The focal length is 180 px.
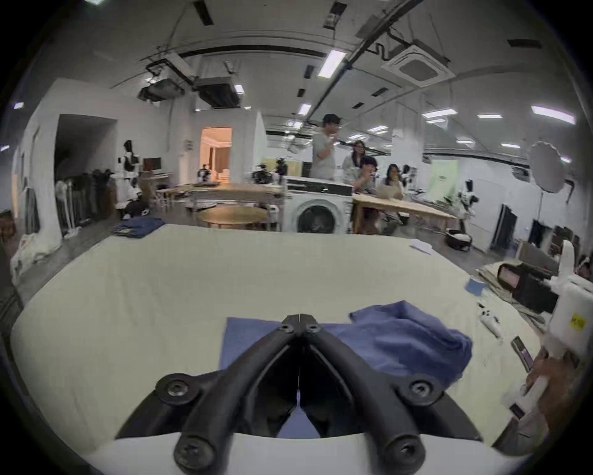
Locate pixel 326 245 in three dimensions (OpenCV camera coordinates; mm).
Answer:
(148, 35, 864)

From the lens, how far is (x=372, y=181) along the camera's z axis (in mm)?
2216

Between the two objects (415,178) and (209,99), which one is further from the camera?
(415,178)

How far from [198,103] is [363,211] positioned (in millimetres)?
6671

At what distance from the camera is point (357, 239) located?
0.985 metres

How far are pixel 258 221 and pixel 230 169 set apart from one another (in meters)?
4.984

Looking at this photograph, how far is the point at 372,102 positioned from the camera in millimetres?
6457

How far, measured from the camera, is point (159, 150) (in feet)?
13.104

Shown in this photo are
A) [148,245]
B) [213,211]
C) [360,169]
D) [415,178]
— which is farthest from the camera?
[415,178]

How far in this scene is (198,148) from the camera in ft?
16.677

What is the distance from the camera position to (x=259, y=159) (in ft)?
21.931

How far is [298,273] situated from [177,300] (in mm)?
388

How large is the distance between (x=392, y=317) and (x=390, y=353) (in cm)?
10.3

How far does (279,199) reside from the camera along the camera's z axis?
58.35 inches

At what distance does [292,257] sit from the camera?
2.309ft

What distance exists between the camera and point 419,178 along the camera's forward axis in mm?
5468

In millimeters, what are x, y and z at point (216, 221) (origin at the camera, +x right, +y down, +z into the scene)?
(-716, -146, 1462)

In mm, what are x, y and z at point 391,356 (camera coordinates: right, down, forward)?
(201, 252, 284)

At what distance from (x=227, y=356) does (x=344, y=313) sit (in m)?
0.300

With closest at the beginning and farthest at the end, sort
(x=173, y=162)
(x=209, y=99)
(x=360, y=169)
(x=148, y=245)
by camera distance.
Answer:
1. (x=148, y=245)
2. (x=360, y=169)
3. (x=209, y=99)
4. (x=173, y=162)

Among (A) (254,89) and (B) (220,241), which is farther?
(A) (254,89)

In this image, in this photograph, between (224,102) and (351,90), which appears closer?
(224,102)

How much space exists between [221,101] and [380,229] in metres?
5.749
